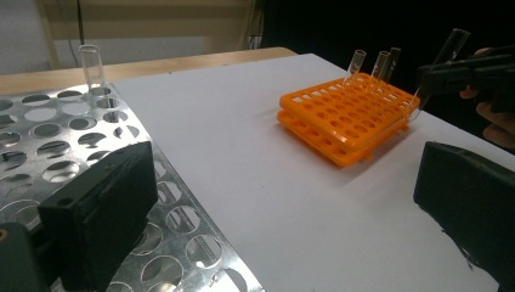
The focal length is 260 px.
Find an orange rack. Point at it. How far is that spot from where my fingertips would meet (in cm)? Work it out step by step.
Where the fingertips would meet: pixel (280, 150), depth ≈ 11.2 cm
Orange rack: pixel (344, 113), depth ≈ 35.4 cm
Forward = object depth − fingertip depth = 35.4 − 11.2 = 24.2 cm
Right of the fingertips ≈ 10.7 cm
Down from the fingertips ≈ -4.5 cm
Distance = √(forward² + right² + down²) = √(24.2² + 10.7² + (-4.5)²) = 26.8 cm
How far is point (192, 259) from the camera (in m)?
0.138
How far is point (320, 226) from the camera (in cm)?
26.2
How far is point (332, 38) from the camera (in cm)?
131.0
